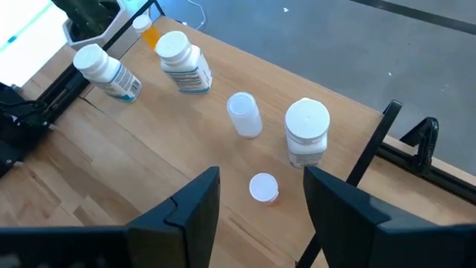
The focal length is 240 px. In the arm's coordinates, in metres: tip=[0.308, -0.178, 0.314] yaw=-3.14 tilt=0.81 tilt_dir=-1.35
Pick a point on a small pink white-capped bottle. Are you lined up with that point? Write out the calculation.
Small pink white-capped bottle: at (263, 188)
Going straight down, the gripper lands at: (288, 216)
Offset right in the picture ≈ -0.018 m
Offset up in the picture ≈ 0.019 m
Picture right, in the arm's axes = (cos(yaw), sin(yaw)) = (cos(-3.14), sin(-3.14)) = (-1.000, -0.002)
Picture up, in the arm's axes = (-sin(yaw), cos(yaw)) = (0.002, -1.000)
Move = offset right × picture right + offset up × picture up = -0.018 × (-1.000, -0.002) + 0.019 × (0.002, -1.000) = (0.018, -0.019) m
New position = tip + move = (0.308, -0.178) + (0.018, -0.019) = (0.326, -0.197) m
Distance to move = √(0.018² + (-0.019)²) = 0.026 m
Lined up (within 0.02 m)? 0.026 ≥ 0.02, so no
